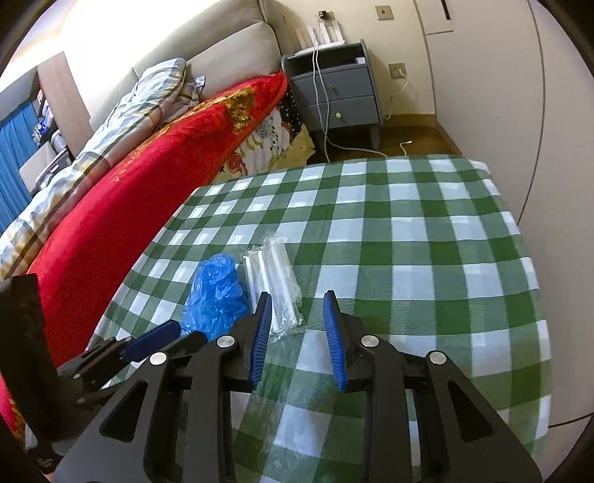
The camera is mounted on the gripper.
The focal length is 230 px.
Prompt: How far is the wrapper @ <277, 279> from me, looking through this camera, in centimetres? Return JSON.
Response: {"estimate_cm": 18.9}

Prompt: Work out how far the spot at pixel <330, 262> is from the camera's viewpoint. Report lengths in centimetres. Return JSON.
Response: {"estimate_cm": 19.1}

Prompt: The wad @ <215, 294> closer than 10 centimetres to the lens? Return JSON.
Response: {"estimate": false}

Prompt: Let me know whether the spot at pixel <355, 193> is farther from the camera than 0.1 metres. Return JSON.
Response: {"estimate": true}

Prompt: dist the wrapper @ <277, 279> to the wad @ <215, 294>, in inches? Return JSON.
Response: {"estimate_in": 2.1}

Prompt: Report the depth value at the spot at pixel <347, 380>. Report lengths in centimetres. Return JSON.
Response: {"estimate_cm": 6.4}

